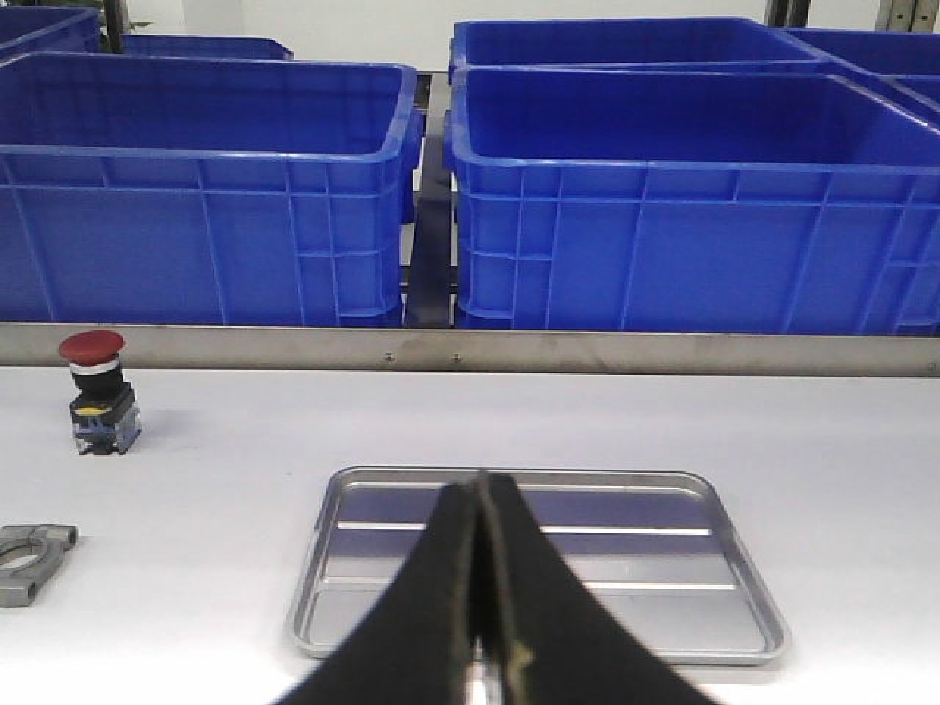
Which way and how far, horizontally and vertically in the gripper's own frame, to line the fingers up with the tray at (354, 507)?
left by 2.7 inches / down by 6.8 inches
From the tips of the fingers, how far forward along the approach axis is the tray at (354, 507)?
10.5 inches
